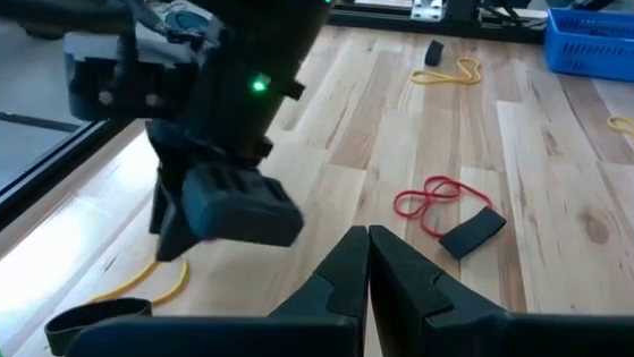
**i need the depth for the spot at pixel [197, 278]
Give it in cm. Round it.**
27

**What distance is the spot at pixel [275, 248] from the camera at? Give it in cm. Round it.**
29

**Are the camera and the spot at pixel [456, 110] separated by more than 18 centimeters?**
yes

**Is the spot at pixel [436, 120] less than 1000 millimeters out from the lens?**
yes

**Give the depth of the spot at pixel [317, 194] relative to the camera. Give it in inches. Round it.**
13

